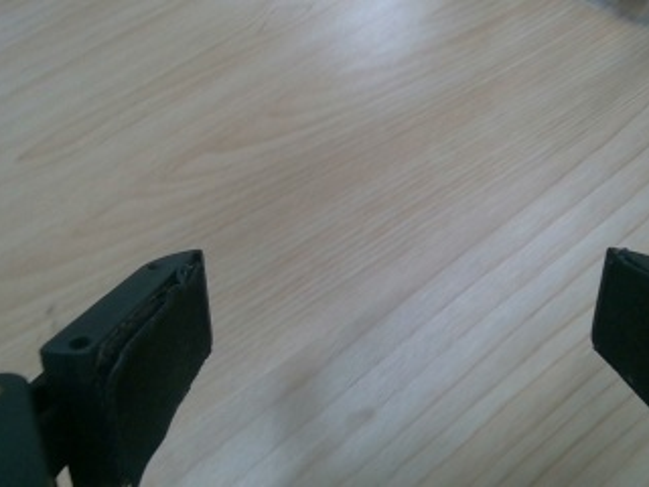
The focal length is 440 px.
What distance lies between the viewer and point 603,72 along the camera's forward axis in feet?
0.59

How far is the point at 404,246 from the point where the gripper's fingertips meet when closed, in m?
0.05

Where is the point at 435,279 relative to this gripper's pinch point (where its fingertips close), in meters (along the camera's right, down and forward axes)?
(0.021, 0.005, 0.038)

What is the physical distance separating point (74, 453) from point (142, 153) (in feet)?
0.52

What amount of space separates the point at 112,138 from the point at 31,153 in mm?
38

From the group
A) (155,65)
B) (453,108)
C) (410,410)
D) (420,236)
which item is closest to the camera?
(410,410)

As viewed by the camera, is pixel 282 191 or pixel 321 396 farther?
pixel 282 191

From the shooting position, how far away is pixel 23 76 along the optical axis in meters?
0.23

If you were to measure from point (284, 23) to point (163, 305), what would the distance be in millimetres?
191

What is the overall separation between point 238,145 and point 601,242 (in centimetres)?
14.7

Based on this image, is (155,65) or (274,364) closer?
(274,364)

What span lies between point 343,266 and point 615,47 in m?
0.15

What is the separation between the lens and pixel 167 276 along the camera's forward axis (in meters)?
0.08

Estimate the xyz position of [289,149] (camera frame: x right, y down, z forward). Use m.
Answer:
(-0.015, -0.040, 0.186)

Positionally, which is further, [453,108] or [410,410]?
[453,108]

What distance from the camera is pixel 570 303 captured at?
13.9 centimetres

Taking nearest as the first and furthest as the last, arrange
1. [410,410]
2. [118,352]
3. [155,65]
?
1. [118,352]
2. [410,410]
3. [155,65]

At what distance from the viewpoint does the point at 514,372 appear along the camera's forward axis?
0.13 m

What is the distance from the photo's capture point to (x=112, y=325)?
65mm

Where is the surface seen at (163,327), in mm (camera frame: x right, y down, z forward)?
(-27, 14, 76)

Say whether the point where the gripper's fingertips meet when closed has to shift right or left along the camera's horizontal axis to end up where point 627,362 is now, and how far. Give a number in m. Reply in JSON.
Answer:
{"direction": "right", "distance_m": 0.041}

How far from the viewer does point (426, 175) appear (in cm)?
17.0

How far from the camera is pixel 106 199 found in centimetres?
18.9

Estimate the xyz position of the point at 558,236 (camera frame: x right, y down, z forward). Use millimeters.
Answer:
(83, -2, 150)

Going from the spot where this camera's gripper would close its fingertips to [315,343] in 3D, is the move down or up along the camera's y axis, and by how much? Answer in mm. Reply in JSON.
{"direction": "down", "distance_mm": 26}

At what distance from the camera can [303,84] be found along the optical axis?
202 millimetres

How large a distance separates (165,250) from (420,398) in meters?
0.11
